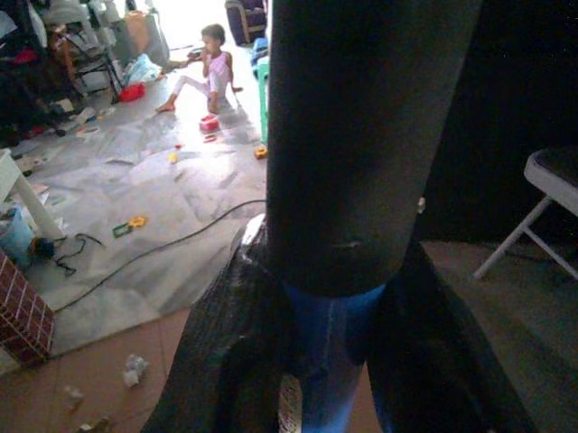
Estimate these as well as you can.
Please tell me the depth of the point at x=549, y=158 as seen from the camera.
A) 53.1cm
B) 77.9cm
B
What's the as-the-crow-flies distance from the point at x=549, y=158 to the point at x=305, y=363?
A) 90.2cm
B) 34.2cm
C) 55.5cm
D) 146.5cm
A
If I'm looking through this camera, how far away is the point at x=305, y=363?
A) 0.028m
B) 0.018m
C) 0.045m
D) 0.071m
D
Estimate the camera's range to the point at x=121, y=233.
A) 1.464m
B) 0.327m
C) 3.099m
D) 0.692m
A
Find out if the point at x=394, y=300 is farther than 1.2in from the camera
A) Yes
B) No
A
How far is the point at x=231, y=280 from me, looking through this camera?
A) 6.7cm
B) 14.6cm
A
